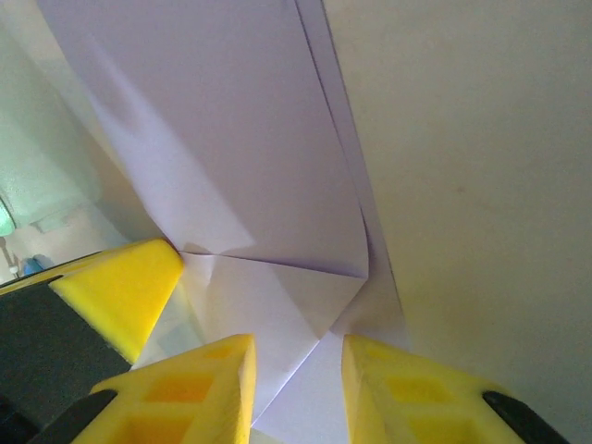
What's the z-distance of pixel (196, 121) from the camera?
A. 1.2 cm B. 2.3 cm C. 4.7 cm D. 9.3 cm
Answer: D.
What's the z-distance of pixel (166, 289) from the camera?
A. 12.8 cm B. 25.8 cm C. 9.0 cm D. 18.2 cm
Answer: A.
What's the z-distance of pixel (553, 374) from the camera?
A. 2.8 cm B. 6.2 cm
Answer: B.
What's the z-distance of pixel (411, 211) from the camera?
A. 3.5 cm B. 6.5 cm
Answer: B.
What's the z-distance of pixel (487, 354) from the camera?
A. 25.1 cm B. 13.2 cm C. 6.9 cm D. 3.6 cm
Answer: C.
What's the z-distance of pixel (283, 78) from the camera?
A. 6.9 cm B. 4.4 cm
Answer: A.
